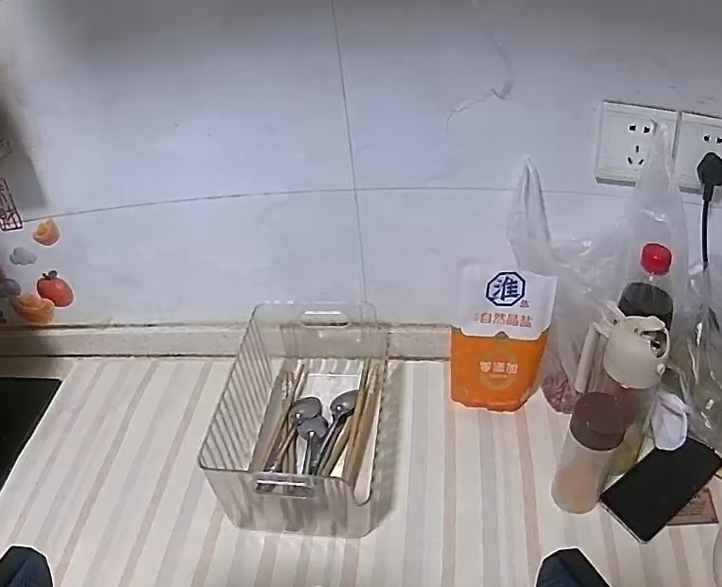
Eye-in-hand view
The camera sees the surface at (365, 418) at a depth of 66 cm.
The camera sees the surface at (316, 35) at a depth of 53 cm.
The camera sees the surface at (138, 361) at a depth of 77 cm.
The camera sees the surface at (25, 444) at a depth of 65 cm.
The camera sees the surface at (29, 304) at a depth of 76 cm.
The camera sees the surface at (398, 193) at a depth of 63 cm.
